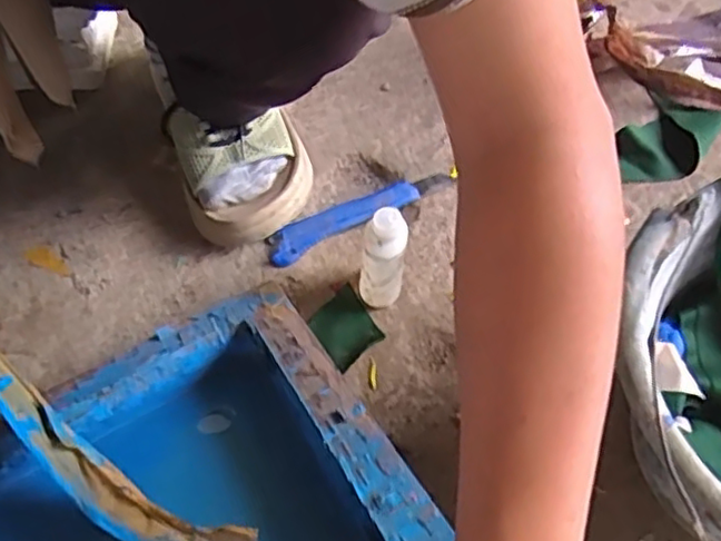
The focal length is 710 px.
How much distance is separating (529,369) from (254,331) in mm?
268

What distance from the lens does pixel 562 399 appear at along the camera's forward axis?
24.8 centimetres

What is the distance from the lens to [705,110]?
2.099 ft

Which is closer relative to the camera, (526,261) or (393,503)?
(526,261)

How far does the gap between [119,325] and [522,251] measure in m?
0.38

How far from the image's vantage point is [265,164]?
571 mm

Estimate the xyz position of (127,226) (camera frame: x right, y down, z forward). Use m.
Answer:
(-0.193, -0.036, 0.590)

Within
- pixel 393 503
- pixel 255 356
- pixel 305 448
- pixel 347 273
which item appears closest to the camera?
pixel 393 503

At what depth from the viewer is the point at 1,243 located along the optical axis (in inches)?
22.96

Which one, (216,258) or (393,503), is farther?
(216,258)

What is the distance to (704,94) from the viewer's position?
642 mm

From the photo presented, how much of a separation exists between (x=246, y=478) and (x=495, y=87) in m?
0.29

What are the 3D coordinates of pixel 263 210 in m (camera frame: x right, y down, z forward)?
(-0.075, -0.046, 0.548)

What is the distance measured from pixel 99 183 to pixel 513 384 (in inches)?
18.81

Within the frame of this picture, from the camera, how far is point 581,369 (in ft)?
0.82

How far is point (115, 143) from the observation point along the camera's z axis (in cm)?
64.4

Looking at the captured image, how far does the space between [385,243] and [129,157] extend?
28.5 centimetres

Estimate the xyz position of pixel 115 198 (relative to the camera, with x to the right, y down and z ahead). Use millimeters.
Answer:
(-210, -62, 609)

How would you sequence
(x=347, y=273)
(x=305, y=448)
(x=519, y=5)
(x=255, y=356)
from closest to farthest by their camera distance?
(x=519, y=5) < (x=305, y=448) < (x=255, y=356) < (x=347, y=273)

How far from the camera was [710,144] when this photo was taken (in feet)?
2.04

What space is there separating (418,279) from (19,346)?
0.31 meters

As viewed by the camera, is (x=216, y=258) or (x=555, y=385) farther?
(x=216, y=258)

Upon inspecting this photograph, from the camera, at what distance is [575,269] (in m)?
0.25
